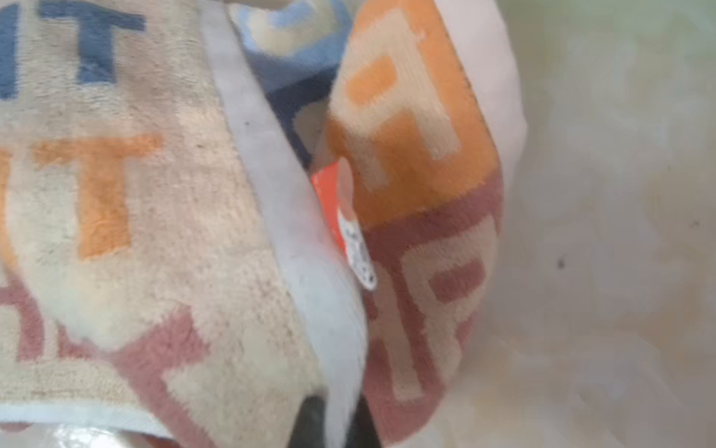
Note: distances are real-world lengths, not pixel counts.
From point (x=67, y=40) to point (x=334, y=157) it is 0.088 m.
Relative to the camera, point (x=234, y=384) sits at a depth of 0.100 m.
Seen from the camera, of point (x=67, y=40) and point (x=167, y=289) the further one is point (x=67, y=40).
The camera sees point (x=243, y=298) at a depth of 0.103 m.
Seen from the camera, point (x=690, y=185) lies at a depth of 0.189 m.
